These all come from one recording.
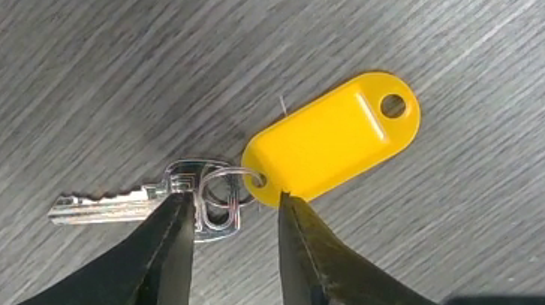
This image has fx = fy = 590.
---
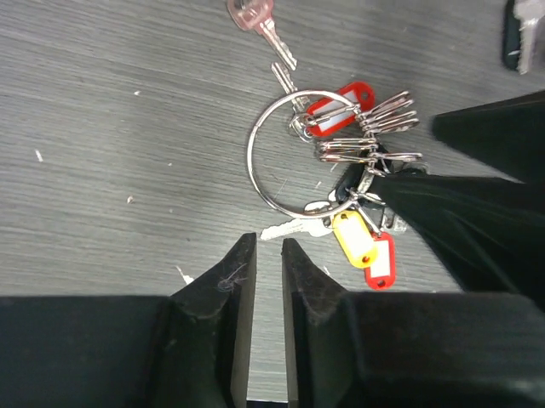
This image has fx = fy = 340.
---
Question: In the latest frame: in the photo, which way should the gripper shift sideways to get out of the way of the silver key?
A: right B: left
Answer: B

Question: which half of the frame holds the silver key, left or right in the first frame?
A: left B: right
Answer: A

